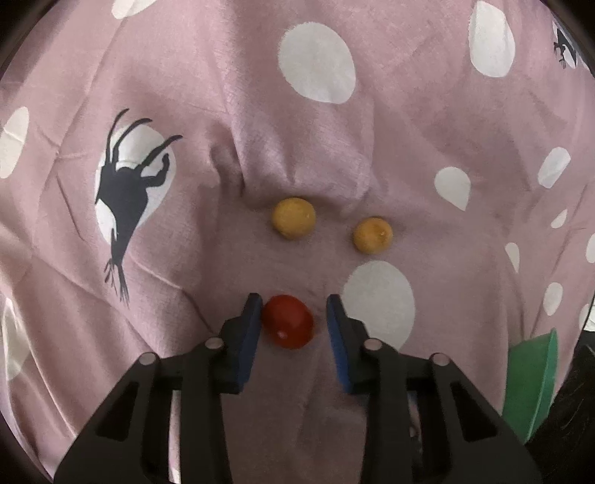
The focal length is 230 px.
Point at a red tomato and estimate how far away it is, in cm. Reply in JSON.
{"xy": [288, 321], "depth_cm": 11.0}
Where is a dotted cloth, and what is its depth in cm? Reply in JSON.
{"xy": [260, 93], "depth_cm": 10.4}
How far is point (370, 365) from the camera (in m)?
0.069
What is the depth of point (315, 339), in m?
0.130
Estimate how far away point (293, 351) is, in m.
0.123
